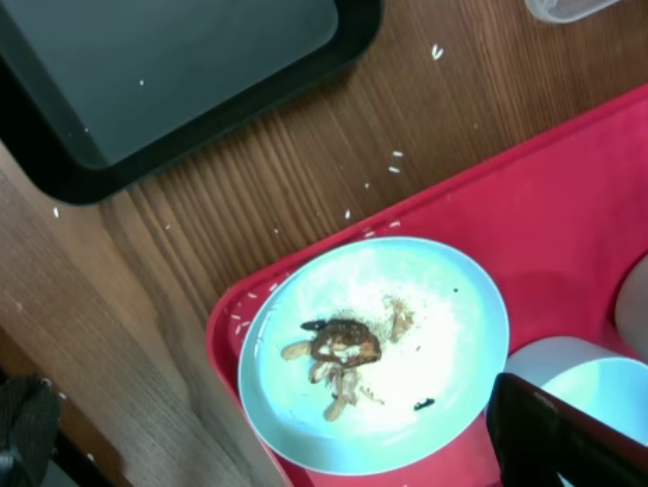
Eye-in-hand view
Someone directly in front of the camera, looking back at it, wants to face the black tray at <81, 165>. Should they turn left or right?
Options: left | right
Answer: right
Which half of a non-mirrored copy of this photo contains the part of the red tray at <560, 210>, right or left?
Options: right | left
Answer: right
